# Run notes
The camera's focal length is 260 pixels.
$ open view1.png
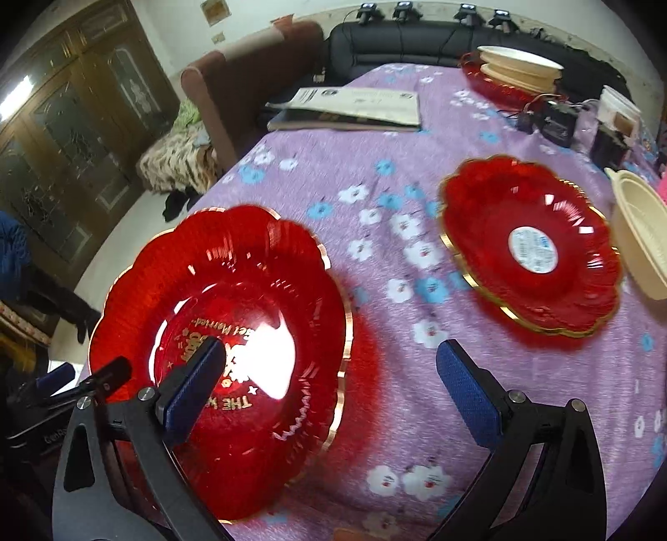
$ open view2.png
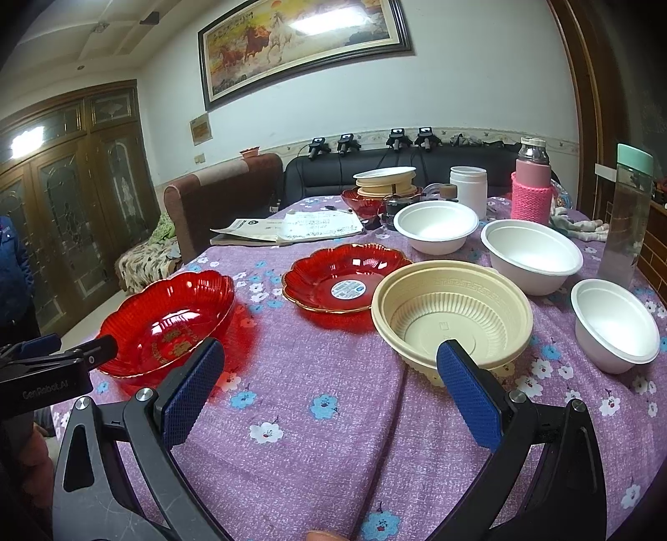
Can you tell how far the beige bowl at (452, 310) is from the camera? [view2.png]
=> Depth: 0.249 m.
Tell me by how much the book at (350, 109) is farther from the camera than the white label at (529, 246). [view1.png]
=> I'd say 0.140 m.
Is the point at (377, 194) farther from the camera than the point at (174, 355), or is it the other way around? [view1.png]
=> The point at (377, 194) is more distant.
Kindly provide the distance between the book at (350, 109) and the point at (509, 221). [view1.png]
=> My estimate is 0.242 m.
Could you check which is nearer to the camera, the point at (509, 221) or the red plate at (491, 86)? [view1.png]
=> Pretty sure it's the point at (509, 221).
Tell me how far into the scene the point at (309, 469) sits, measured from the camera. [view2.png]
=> Roughly 0.132 m.
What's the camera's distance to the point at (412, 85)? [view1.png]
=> 0.339 m or so.
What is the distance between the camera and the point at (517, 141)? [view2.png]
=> The point at (517, 141) sits about 1.162 m away.
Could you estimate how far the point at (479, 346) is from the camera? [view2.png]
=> Roughly 0.203 m from the viewpoint.
